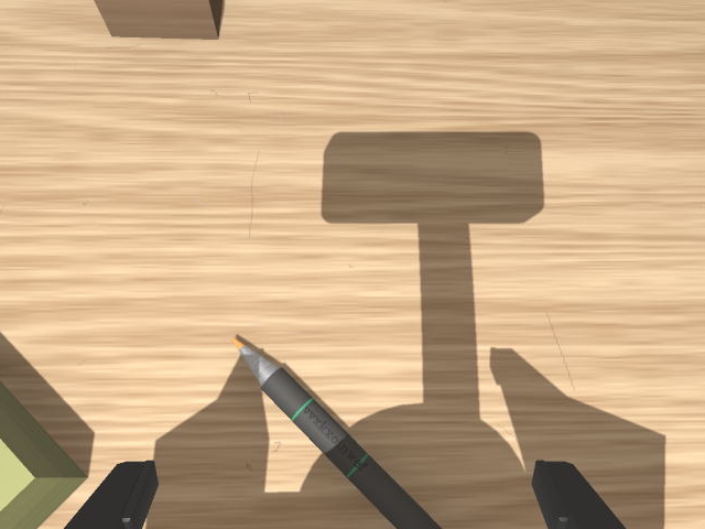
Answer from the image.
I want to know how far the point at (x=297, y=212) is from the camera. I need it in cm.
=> 24.8 cm
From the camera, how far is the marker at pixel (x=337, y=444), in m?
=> 0.205 m
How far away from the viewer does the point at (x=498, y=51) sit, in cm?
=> 28.2 cm
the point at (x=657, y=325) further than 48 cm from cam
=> no
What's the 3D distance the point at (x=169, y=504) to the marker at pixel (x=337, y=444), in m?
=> 0.065 m
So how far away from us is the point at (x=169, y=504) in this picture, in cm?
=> 20.6 cm
